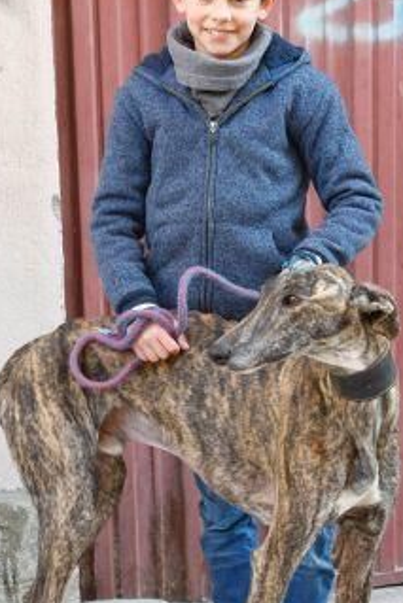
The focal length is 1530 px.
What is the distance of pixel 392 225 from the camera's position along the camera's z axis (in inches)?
228

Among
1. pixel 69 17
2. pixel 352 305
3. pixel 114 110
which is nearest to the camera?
pixel 352 305

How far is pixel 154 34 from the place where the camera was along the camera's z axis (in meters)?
5.40

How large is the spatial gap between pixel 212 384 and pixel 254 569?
0.51 metres

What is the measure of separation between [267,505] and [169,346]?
0.49 m

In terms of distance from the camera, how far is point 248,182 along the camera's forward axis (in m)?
4.12

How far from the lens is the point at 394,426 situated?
3.94 meters

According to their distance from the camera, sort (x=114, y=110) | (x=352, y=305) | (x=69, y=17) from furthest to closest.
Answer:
(x=69, y=17) → (x=114, y=110) → (x=352, y=305)

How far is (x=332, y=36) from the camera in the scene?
5.62 meters

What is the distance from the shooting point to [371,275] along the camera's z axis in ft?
19.0

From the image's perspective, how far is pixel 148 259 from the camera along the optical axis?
4.32 meters

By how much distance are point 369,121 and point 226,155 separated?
172cm

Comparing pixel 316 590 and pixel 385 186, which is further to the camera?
pixel 385 186

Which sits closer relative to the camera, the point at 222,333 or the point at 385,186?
the point at 222,333

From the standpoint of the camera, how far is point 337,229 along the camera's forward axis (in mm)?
3981

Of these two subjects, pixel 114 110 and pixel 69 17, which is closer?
pixel 114 110

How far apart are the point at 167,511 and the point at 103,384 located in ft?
5.31

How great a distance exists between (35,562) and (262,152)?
194 cm

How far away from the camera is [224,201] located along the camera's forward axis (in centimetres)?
412

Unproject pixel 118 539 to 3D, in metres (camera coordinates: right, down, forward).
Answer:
(-0.30, 0.87, 5.55)

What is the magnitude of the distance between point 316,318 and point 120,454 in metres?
1.10

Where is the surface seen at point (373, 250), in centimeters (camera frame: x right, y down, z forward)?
(65, -19, 577)

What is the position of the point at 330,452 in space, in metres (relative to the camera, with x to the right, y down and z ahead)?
(0.32, 0.37, 3.76)
